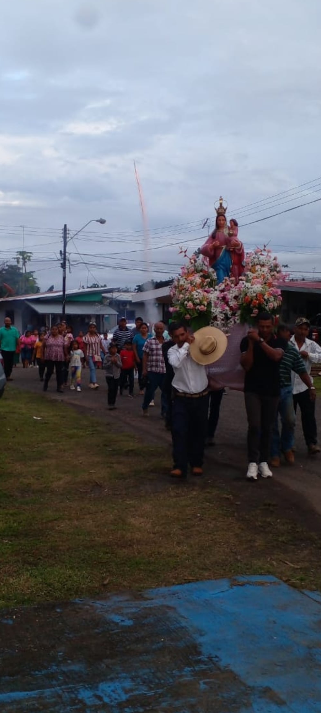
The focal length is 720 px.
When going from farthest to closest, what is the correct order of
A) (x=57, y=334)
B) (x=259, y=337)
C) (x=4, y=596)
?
(x=57, y=334) > (x=259, y=337) > (x=4, y=596)

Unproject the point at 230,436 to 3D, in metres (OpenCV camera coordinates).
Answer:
(1.02, 1.18, 10.59)

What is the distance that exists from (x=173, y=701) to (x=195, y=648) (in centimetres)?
57

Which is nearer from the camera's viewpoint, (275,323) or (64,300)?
(275,323)

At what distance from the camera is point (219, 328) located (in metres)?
8.52

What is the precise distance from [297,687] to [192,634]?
746 mm

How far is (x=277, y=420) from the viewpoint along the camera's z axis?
838 cm

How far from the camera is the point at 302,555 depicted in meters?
5.54

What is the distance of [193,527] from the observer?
6108mm

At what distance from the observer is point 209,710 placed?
3259 mm

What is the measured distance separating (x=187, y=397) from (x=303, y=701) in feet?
15.2

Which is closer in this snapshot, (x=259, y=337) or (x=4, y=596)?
(x=4, y=596)

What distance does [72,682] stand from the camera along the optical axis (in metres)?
3.51

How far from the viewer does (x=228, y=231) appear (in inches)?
355

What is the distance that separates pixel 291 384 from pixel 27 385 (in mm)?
11213

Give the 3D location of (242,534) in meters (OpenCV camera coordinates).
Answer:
(0.67, 1.47, 5.96)

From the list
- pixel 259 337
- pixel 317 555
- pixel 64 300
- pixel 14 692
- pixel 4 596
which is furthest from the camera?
pixel 64 300

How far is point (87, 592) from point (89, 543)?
0.95 m

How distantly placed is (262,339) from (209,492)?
1.81m

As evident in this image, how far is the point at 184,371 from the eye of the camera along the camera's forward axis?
25.8ft

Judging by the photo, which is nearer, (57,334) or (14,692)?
(14,692)

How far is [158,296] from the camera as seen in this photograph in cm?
3063

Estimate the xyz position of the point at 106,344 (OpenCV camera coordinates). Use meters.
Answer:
(-2.12, -0.47, 28.16)
